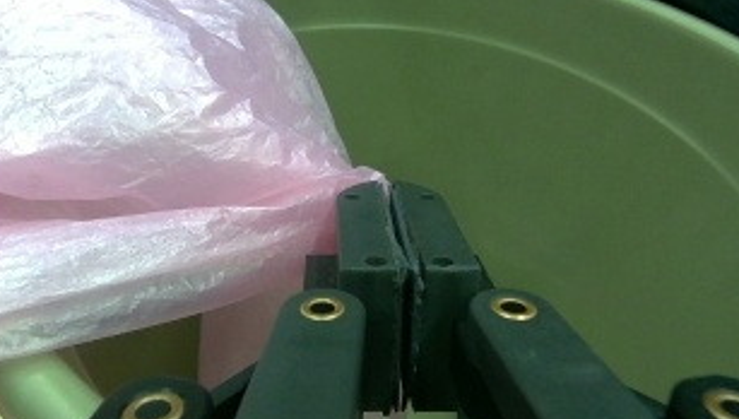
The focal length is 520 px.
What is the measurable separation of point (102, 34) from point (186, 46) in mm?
19

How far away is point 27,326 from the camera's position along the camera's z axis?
0.292 feet

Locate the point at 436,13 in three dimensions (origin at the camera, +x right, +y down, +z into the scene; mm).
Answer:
(29, -84, 228)

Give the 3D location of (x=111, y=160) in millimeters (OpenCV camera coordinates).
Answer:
(-55, -11, 109)

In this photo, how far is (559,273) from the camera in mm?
241

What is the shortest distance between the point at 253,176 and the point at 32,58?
55 millimetres

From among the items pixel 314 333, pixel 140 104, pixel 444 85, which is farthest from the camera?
pixel 444 85

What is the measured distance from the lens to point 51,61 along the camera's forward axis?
11.3cm

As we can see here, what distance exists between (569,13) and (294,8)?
0.112m

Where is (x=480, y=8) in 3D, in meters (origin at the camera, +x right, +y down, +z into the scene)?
(0.046, -0.084, 0.223)

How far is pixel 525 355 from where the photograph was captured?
0.063 meters

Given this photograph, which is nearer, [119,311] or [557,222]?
[119,311]

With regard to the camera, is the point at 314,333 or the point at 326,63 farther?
the point at 326,63

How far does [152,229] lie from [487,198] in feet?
0.597

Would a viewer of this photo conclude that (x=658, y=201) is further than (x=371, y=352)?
Yes

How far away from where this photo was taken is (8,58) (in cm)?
11.1

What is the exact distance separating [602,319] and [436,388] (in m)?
0.166

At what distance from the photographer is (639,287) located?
0.690ft

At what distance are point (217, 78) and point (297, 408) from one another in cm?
9.1

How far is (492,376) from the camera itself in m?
0.065

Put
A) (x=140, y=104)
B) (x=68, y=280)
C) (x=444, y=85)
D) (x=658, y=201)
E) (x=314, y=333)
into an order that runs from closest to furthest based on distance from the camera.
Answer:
1. (x=314, y=333)
2. (x=68, y=280)
3. (x=140, y=104)
4. (x=658, y=201)
5. (x=444, y=85)

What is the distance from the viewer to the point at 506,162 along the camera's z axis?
0.245 m

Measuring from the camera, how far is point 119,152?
0.359 ft
